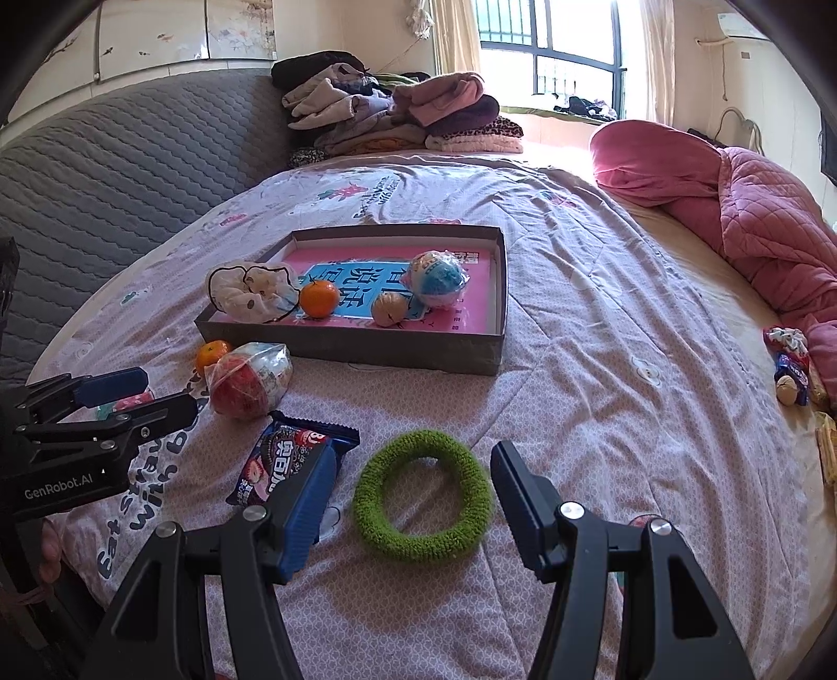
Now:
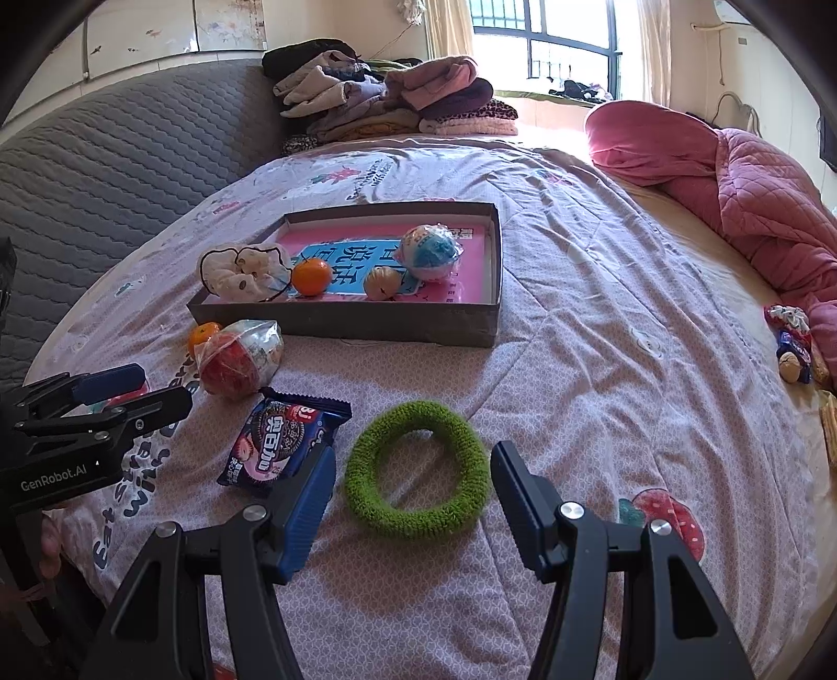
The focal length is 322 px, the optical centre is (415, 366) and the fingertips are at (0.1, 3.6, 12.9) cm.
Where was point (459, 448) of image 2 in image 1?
[463, 477]
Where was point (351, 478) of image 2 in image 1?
[359, 503]
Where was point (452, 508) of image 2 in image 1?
[456, 533]
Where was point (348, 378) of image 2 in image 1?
[355, 404]
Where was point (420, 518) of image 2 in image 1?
[426, 542]
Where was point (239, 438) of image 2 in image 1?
[249, 460]
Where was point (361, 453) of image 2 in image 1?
[369, 480]
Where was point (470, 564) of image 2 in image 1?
[471, 585]
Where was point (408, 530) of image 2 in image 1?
[414, 553]
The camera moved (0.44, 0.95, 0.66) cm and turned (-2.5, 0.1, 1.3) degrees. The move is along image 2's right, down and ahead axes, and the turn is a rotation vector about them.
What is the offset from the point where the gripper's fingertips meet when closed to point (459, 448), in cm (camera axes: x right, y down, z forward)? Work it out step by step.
Match in image 1: (463, 477)
Lens distortion: too large to triangulate
Depth by eye ≈ 15.9 cm
Right of the camera ≈ 2.3 cm
Down from the camera ≈ 4.2 cm
From the fingertips = (right, down, depth) - fingertips = (2.3, 4.2, 15.9) - (0.1, 3.6, 12.9) = (2.2, 0.6, 3.0) cm
Between the fingers? no
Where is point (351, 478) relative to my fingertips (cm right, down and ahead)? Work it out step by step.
Match in image 1: (359, 503)
Lens distortion: small
With the camera's turn undone = (359, 503) rotated by (2.5, -0.1, -1.3) degrees = (362, 488)
Shift in x = 362 - 351 = 11 px
Pixels from centre = 362 - 415 = -53 px
Depth = (focal length × move right - pixels from centre × move ahead) / shift = (322 × 0.44 - (-53) × 0.66) / 11 = (141.68 - (-34.98)) / 11 = 176.66 / 11 = 16.1 cm
Right of the camera ≈ -3.4 cm
Down from the camera ≈ 5.9 cm
From the fingertips = (right, down, depth) - fingertips = (-3.4, 5.9, 16.1) - (0.1, 3.6, 12.9) = (-3.5, 2.3, 3.2) cm
Between the fingers? no
